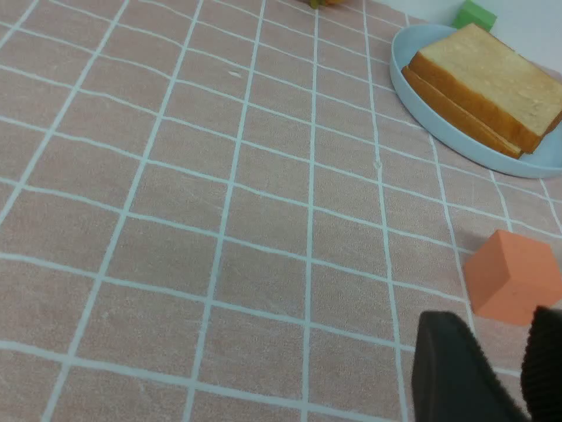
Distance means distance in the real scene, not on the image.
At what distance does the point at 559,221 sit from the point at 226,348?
0.995 ft

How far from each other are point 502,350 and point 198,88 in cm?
26.4

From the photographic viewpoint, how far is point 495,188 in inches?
16.45

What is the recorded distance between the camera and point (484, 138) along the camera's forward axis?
1.341 feet

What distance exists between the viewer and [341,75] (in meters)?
0.449

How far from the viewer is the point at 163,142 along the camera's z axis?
0.330 m

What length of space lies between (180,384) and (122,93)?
202 mm

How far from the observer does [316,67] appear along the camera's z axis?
0.448m

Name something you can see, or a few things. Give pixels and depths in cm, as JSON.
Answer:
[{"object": "orange cube", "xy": [510, 281], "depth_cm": 27.8}]

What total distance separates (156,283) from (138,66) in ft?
0.607

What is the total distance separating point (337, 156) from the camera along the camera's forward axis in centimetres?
37.7

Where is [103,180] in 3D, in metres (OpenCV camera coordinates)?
(-0.096, -0.017, 0.288)

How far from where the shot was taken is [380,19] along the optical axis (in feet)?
1.869

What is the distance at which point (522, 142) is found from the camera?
1.302ft

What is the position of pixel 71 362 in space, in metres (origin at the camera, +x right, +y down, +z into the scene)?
(-0.084, 0.060, 0.213)

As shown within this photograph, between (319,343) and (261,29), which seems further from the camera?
(261,29)

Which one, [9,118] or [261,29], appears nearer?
[9,118]
